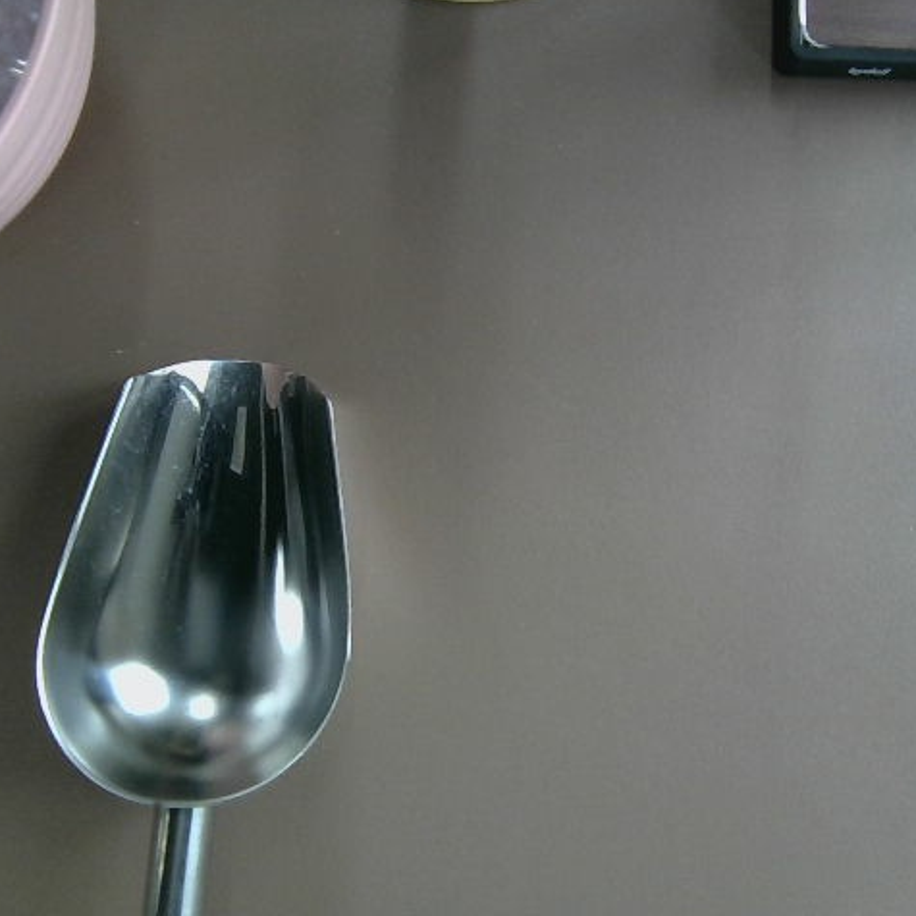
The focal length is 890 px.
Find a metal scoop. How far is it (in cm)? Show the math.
Location: (191, 654)
Opposite edges: (141, 800), (285, 370)
Apparent size = √((285 − 141)² + (800 − 370)²) = 453 px
Real size ≈ 14.7 cm
Distance from the camera = focal length × real size ÷ apparent size = 890 × 14.7 ÷ 453 = 28.9 cm
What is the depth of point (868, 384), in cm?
34.4
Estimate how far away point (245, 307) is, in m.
0.324
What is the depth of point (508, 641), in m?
0.333
